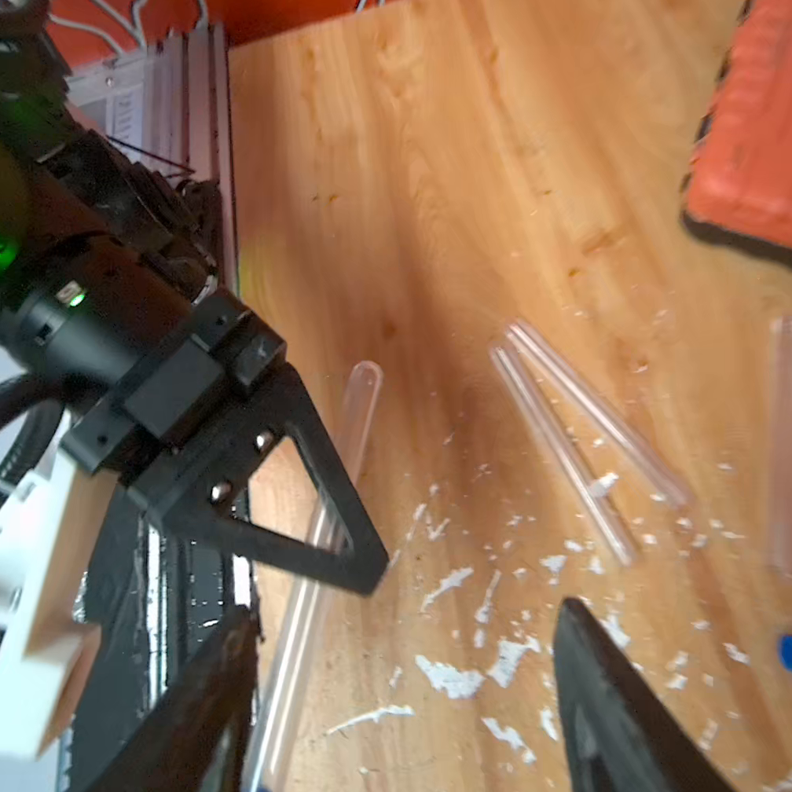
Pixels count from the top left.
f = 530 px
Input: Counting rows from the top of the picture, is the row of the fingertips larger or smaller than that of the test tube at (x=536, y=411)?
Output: Larger.
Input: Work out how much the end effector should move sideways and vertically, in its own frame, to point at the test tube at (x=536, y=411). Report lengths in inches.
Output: 3.3 in to the right, then 4.6 in down.
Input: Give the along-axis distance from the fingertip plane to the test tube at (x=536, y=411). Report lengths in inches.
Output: Around 9.1 in.
